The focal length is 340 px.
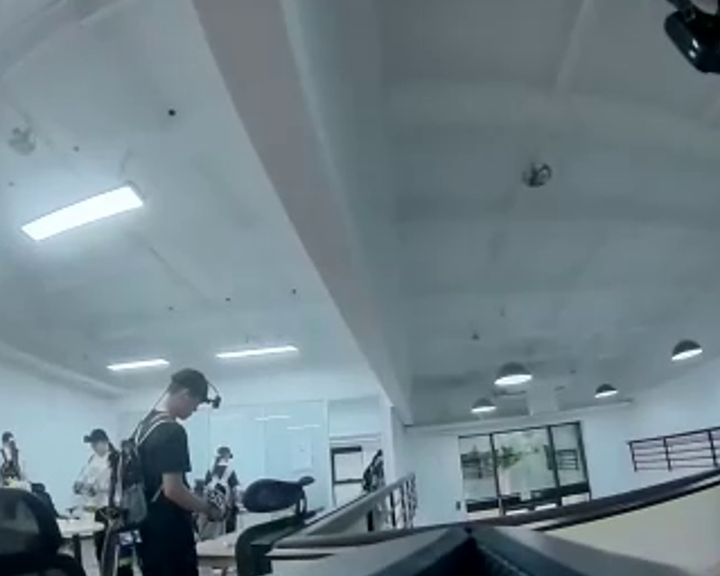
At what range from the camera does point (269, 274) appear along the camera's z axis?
450.8cm

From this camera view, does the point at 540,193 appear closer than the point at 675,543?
No

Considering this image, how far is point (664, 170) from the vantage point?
8.106 ft

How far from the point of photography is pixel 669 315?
4.50 m

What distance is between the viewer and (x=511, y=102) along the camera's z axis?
2347mm

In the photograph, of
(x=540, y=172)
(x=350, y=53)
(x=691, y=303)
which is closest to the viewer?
(x=350, y=53)

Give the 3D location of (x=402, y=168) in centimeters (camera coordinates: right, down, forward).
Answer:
(33.9, -104.8, 299.2)

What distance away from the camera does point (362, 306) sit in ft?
7.07

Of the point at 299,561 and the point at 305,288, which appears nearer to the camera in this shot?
the point at 299,561

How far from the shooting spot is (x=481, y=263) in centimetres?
406.7

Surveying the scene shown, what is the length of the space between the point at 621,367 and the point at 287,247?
20.694 feet

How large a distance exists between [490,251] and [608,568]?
412.1cm

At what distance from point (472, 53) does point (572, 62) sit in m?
0.70

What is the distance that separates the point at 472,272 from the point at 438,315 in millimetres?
1141

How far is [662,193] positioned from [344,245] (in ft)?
11.23

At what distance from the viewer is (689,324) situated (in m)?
4.11

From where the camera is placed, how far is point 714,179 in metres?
2.35

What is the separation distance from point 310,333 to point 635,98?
199.97 inches

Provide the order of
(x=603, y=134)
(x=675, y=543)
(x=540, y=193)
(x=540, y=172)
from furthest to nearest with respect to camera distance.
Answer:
(x=540, y=193) → (x=603, y=134) → (x=540, y=172) → (x=675, y=543)

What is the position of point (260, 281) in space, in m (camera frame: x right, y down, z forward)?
(-1.295, -0.105, 4.637)

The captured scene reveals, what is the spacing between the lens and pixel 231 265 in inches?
169.88

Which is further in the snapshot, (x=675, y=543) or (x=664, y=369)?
(x=664, y=369)

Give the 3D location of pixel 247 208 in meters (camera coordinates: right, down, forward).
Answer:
(-1.121, -0.788, 3.525)
